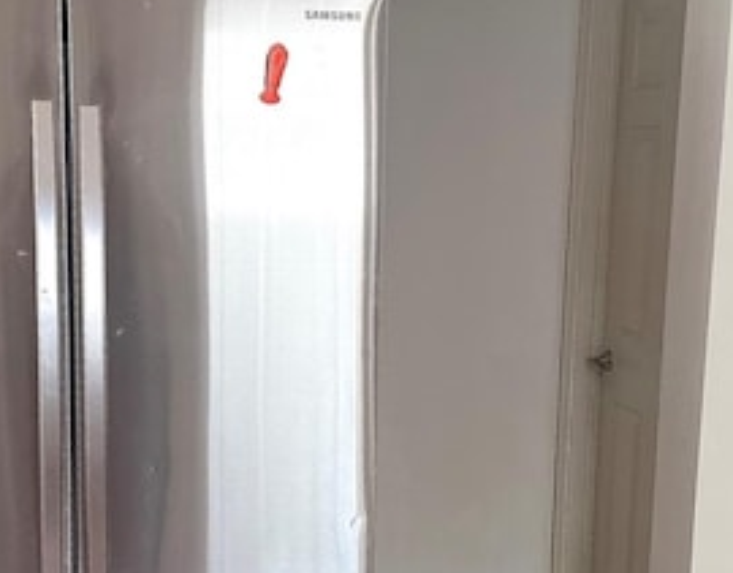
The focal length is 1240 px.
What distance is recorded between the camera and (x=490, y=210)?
13.0ft

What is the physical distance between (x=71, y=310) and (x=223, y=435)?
284 millimetres

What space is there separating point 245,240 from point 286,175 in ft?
0.36

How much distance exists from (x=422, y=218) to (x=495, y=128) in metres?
0.36

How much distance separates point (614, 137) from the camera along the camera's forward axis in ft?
12.9

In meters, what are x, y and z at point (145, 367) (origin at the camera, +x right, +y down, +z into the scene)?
(-0.32, 0.12, 1.78)

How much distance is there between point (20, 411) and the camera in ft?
5.72

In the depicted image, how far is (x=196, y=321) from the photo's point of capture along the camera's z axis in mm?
1792

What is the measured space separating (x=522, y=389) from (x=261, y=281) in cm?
233

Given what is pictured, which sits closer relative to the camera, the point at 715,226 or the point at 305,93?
the point at 305,93

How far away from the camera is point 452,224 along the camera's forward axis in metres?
3.92

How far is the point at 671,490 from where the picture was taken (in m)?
3.06

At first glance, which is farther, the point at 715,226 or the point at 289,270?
the point at 715,226

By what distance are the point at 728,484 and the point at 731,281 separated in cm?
48

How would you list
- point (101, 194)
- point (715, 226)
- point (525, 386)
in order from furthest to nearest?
point (525, 386) > point (715, 226) > point (101, 194)

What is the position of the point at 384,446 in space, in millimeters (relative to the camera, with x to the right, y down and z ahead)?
(55, 510, 3931)

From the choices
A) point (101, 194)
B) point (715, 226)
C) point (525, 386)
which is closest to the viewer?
point (101, 194)

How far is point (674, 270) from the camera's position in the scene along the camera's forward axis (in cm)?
306

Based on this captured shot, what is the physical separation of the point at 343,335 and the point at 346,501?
0.25m

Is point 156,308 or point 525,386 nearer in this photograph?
point 156,308

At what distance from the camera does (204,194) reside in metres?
1.78

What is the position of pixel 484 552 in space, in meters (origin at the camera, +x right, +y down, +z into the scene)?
(0.38, 0.87, 4.02)

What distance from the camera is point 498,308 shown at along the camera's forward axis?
3979 mm
